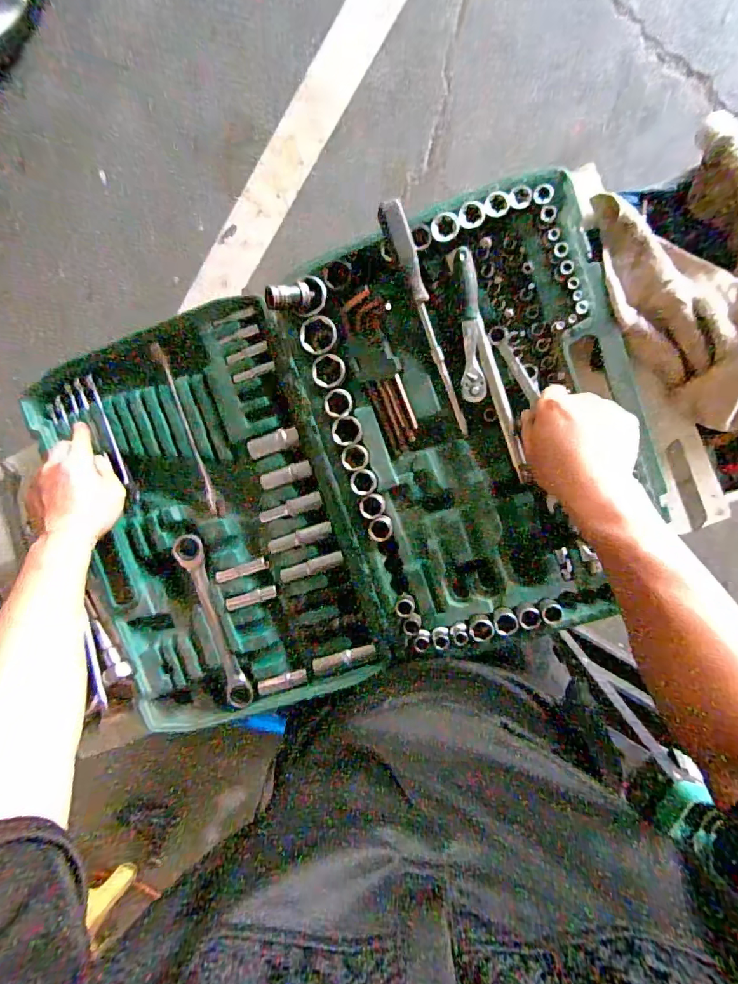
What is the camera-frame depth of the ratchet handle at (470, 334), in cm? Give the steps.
Edge pixels: (468, 248), (473, 403)
Physical size parallel to the image plane: about 15.8 cm
Apparent size = sqrt((473 - 468)^2 + (403 - 248)^2) = 155 px
Focal length: about 450 px
Depth = focal length * physical size / apparent size = 450 * 15.8 / 155 = 45.9 cm
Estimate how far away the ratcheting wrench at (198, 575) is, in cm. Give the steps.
Edge pixels: (183, 534), (243, 708)
Physical size parallel to the image plane: about 21.8 cm
Apparent size = sqrt((243 - 183)^2 + (708 - 534)^2) = 184 px
Depth = focal length * physical size / apparent size = 450 * 21.8 / 184 = 53.3 cm
